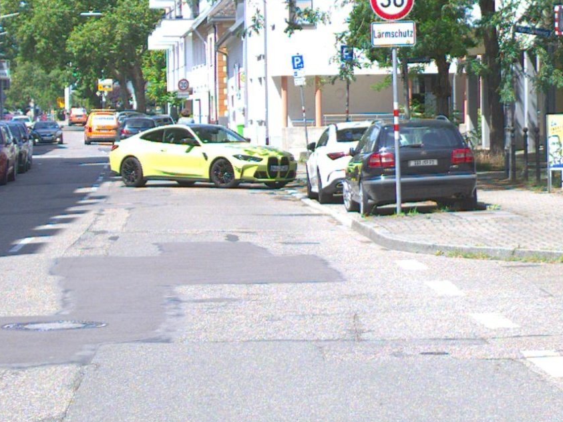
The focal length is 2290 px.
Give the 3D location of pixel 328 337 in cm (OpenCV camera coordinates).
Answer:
(32, 87, 1587)

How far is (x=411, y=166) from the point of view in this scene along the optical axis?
3290cm

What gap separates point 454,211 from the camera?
31.5m

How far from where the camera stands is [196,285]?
20801mm

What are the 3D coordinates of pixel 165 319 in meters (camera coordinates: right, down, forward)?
(-0.86, 0.80, 17.11)

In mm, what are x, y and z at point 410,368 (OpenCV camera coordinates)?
(784, 955, 13937)

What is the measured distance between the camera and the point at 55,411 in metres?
12.1

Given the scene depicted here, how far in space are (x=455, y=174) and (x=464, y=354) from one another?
59.4 feet

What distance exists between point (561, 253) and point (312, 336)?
8.04 m

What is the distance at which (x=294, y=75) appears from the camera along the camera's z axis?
78.4m

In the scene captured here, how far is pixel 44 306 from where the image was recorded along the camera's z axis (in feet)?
62.0

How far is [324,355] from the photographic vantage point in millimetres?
14729

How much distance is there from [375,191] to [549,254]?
12.2 meters

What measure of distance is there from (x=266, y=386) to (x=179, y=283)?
798 centimetres

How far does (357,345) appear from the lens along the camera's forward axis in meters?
15.4

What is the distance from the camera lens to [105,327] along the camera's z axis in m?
16.7
